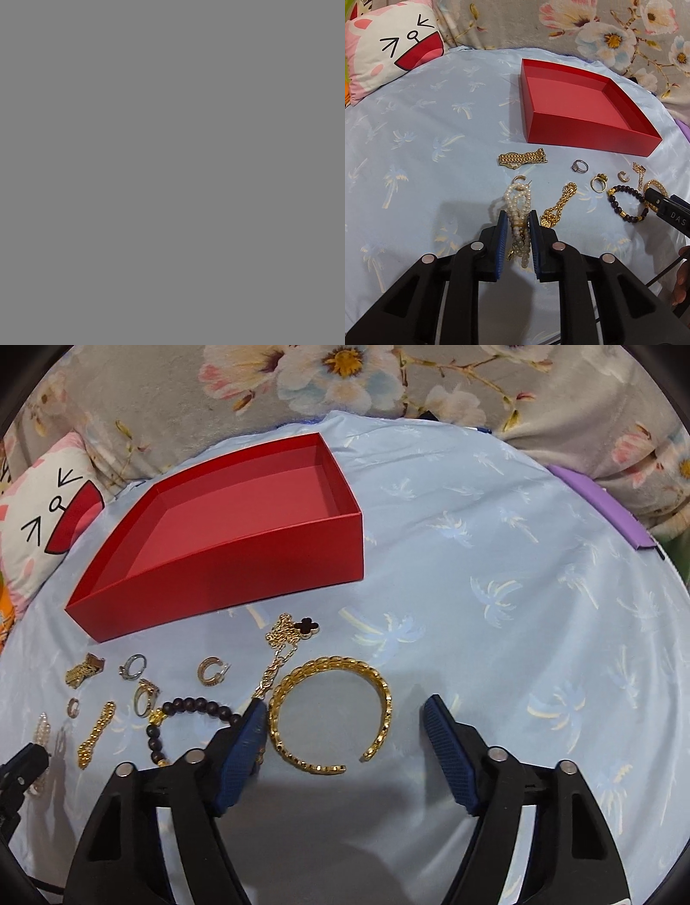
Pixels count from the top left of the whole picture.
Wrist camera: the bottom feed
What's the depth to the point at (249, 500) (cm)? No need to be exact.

26 cm or so.

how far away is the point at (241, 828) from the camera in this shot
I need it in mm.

Maybe 90 mm.

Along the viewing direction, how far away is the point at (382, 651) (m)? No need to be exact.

About 0.14 m from the camera.

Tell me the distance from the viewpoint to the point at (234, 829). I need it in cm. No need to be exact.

Somewhere near 9 cm.

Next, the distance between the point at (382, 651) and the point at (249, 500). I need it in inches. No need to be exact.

About 9 in apart.

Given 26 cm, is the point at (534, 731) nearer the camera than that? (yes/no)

Yes.

